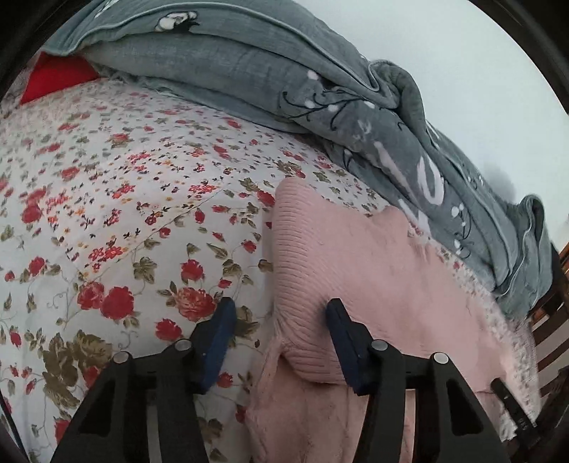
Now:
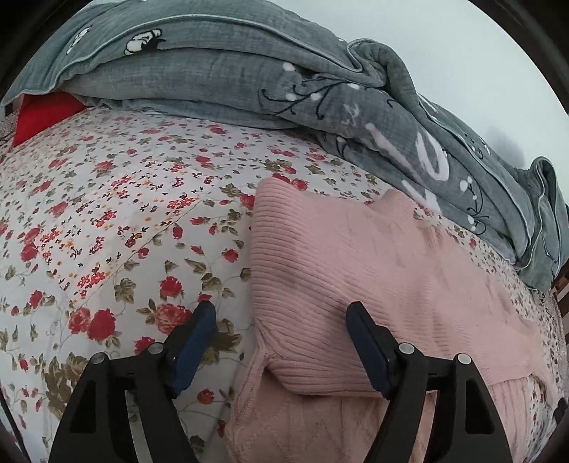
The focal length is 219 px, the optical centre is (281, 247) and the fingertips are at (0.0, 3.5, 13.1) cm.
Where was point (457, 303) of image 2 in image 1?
[440, 315]
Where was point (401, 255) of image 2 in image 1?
[394, 267]
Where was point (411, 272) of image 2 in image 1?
[402, 284]
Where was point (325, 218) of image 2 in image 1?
[336, 224]
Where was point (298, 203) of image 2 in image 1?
[315, 206]
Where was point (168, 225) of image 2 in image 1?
[190, 208]
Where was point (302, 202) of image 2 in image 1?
[317, 205]
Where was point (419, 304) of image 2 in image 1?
[406, 313]
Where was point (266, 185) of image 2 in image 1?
[289, 184]
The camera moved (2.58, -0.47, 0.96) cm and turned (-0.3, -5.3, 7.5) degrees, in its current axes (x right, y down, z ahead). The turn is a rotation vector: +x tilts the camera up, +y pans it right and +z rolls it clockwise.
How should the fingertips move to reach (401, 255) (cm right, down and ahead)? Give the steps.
Same point in image 1: (394, 267)
Lens distortion: large, but it mostly cancels out here
Corrected for the turn = (394, 267) rotated by (0.3, 5.3, -7.5) degrees = (423, 250)
Shift in x = 423 − 401 = 22 px
Pixels from centre = 423 − 281 = 142 px
Depth = (focal length × move right − pixels from centre × move ahead) ÷ shift = (219 × 2.58 − 142 × 0.96) ÷ 22 = (565.02 − 136.32) ÷ 22 = 428.7 ÷ 22 = 19.5 cm
Right of the camera ≈ 12.0 cm
Down from the camera ≈ 0.8 cm
Offset = (right, down, depth) − fingertips = (12.0, 0.8, 19.5) − (0.0, 3.5, 13.1) = (12.0, -2.7, 6.4) cm
Between the fingers? no
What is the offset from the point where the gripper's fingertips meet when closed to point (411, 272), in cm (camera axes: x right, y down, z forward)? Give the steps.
Same point in image 1: (402, 284)
Lens distortion: large, but it mostly cancels out here
Corrected for the turn = (402, 284) rotated by (0.3, 5.3, -7.5) degrees = (434, 267)
Shift in x = 434 − 411 = 23 px
Pixels from centre = 434 − 281 = 153 px
Depth = (focal length × move right − pixels from centre × move ahead) ÷ shift = (219 × 2.58 − 153 × 0.96) ÷ 23 = (565.02 − 146.88) ÷ 23 = 418.14 ÷ 23 = 18.2 cm
Right of the camera ≈ 12.5 cm
Down from the camera ≈ 2.4 cm
Offset = (right, down, depth) − fingertips = (12.5, 2.4, 18.2) − (0.0, 3.5, 13.1) = (12.5, -1.1, 5.1) cm
Between the fingers? no
